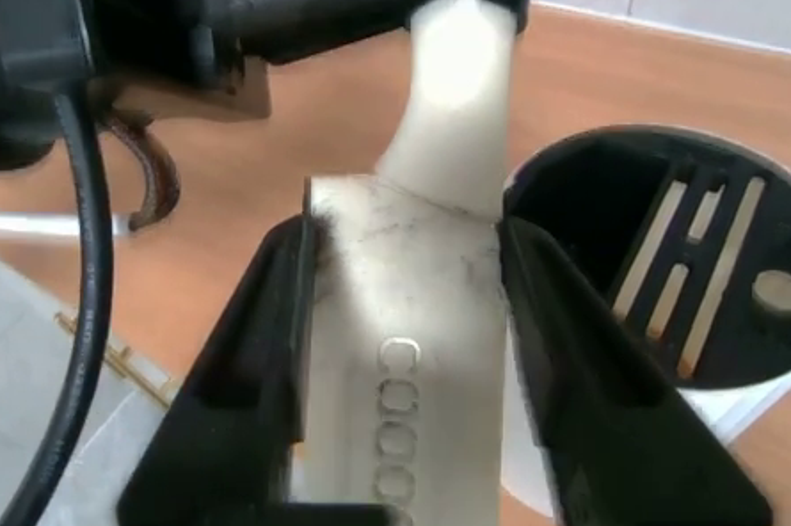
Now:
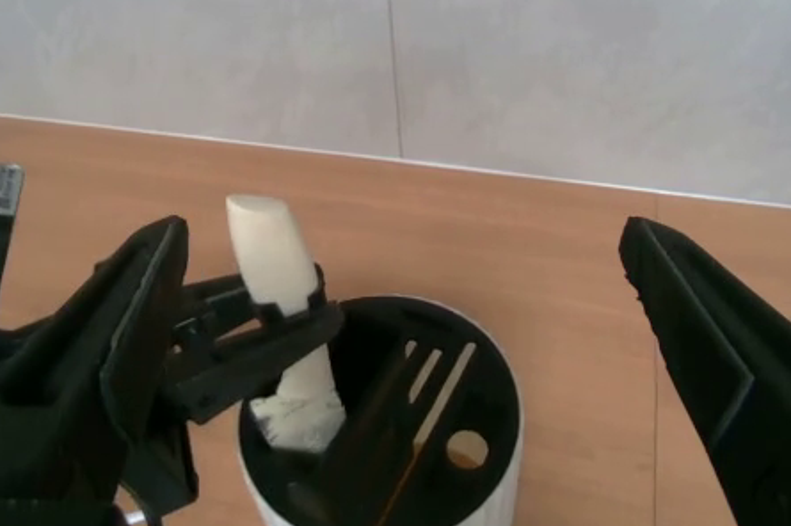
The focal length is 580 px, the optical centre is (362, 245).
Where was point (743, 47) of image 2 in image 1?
out of view
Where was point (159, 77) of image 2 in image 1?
out of view
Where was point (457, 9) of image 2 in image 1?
out of view
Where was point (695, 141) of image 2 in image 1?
out of view
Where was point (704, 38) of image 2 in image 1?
out of view
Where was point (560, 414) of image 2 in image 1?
out of view
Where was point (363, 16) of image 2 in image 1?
out of view
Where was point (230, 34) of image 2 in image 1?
out of view
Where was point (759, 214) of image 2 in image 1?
out of view
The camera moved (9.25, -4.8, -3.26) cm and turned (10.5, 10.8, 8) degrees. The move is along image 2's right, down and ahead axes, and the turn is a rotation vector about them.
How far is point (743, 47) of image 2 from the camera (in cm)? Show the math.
Same point in image 1: out of view, so can't triangulate
Depth ≈ 52.8 cm
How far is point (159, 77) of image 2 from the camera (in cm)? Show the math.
Same point in image 1: out of view, so can't triangulate
Depth ≈ 84.2 cm
